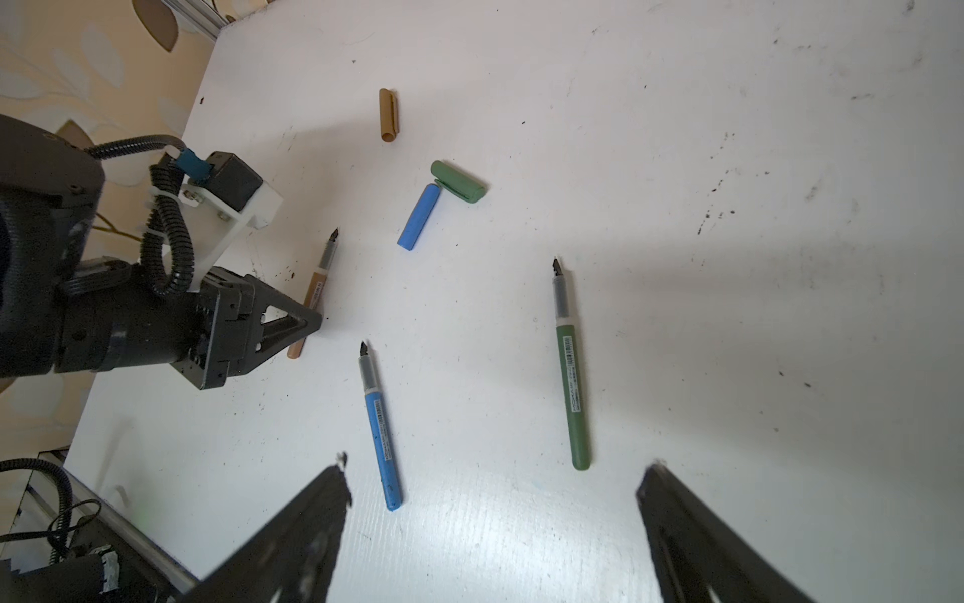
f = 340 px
Q: To grab the orange-brown cap located at (389, 114), should the operator jog the gripper to the left or right, as seen in the camera image?
A: Left
Q: Imagine a barrier running down the right edge of the frame. Which would be nearer to it sideways, the green pen located at (571, 376) or the blue pen located at (380, 422)?
A: The green pen
Q: Subtracting the camera distance of the orange-brown cap located at (389, 114) from that of the green pen located at (571, 376), is the result positive or negative?
A: Negative
Q: Sweeping the gripper from the image's left edge toward its right edge, which object does it meet first, the orange-brown cap located at (389, 114) or the green pen located at (571, 376)?
A: The orange-brown cap
Q: Suppose the photo is turned upside down. Does the blue cap located at (417, 219) end up nearer the top than the orange-brown cap located at (389, 114)?
A: Yes
